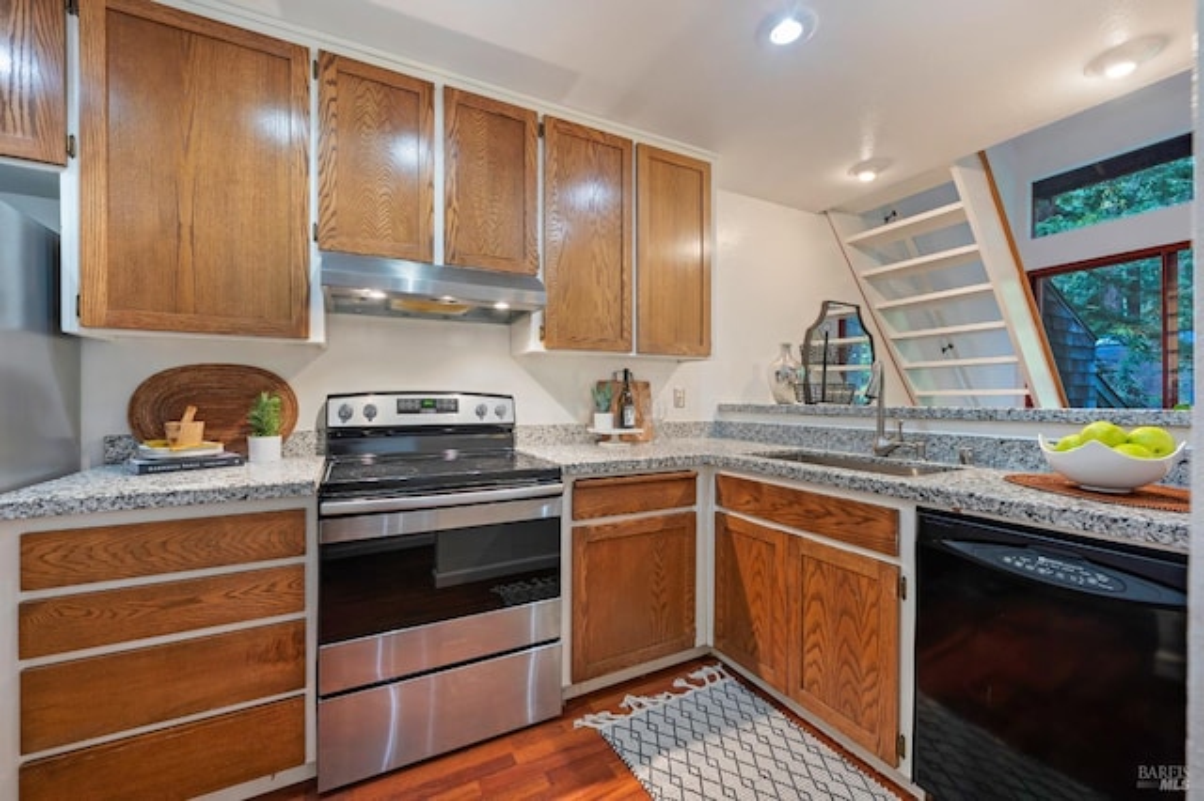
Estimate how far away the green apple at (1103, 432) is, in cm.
130.3
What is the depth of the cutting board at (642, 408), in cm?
264.3
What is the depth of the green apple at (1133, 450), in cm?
122.2
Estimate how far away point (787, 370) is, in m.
2.848
